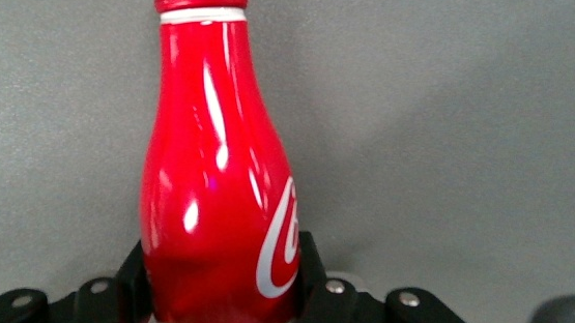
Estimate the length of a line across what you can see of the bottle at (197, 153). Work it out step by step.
True span ≈ 4.0 cm
Endpoints: (147, 155), (283, 151)
Apparent span = √((283 − 147)² + (155 − 151)²) = 136 px
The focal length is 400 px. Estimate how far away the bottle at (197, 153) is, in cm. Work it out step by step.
Depth = focal length × true span / apparent span = 400 × 4.0 / 136 = 11.8 cm
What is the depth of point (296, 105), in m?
0.149
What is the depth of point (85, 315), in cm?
9.2
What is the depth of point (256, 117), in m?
0.116
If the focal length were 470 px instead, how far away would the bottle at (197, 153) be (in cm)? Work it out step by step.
Depth = focal length × true span / apparent span = 470 × 4.0 / 136 = 13.8 cm
